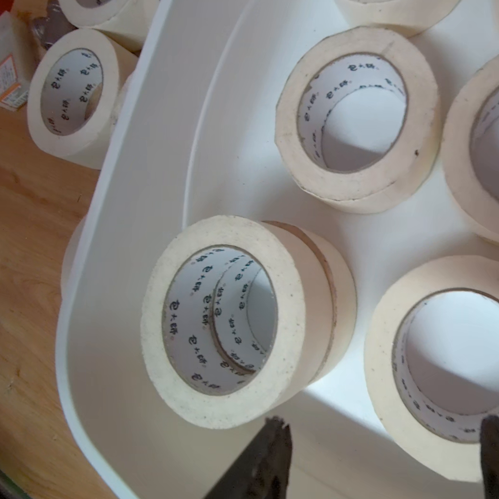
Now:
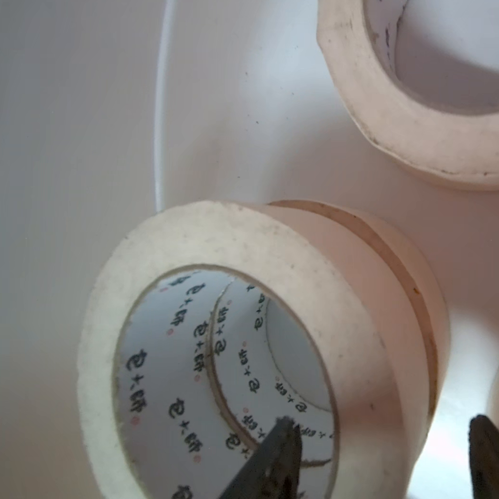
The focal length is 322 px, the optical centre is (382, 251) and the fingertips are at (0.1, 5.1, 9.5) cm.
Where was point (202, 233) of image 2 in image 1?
[215, 230]
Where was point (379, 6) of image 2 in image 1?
[307, 124]
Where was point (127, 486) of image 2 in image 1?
[167, 371]
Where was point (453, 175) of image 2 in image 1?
[340, 201]
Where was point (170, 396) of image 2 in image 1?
[190, 332]
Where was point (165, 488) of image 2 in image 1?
[187, 373]
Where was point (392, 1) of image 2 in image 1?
[315, 120]
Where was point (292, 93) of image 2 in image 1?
[264, 166]
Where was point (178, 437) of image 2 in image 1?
[193, 354]
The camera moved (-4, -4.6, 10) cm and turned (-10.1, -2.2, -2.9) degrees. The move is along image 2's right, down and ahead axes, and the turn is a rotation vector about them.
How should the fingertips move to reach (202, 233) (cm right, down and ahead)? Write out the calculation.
In image 1: (215, 230)
Lens distortion: small
With the camera's turn undone = (215, 230) rotated by (10.1, 2.2, 2.9) degrees = (228, 164)
Parallax in y = 164 - 233 = -69 px
Pixels from centre = 164 - 251 = -87 px
Depth = (focal length * move down - pixels from centre * move ahead) / parallax = (322 * (-4.6) - (-87) * 10) / (-69) = (-1481.2 - (-870)) / (-69) = -611.2 / (-69) = 8.9 cm
Right of the camera = (x - centre x) * depth / focal length = (202 - 382) * 8.9 / 322 = -5.0 cm
Down from the camera = (y - centre y) * depth / focal length = (233 - 251) * 8.9 / 322 = -0.5 cm
Offset = (right, down, depth) - fingertips = (-5.0, -0.5, 8.9) - (0.1, 5.1, 9.5) = (-5.1, -5.6, -0.6) cm
Between the fingers? no
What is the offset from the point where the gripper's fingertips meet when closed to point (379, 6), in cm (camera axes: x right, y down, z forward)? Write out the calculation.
In image 1: (307, 124)
Lens distortion: small
With the camera's turn undone = (307, 124) rotated by (10.1, 2.2, 2.9) degrees = (322, 50)
Parallax in x = 322 - 379 = -57 px
Pixels from centre = 322 - 382 = -60 px
Depth = (focal length * move right - pixels from centre * move ahead) / parallax = (322 * (-4) - (-60) * 10) / (-57) = (-1288 - (-600)) / (-57) = -688 / (-57) = 12.1 cm
Right of the camera ~ -0.1 cm
Down from the camera ~ -8.6 cm
Offset = (right, down, depth) - fingertips = (-0.1, -8.6, 12.1) - (0.1, 5.1, 9.5) = (-0.2, -13.7, 2.6) cm
Between the fingers? no
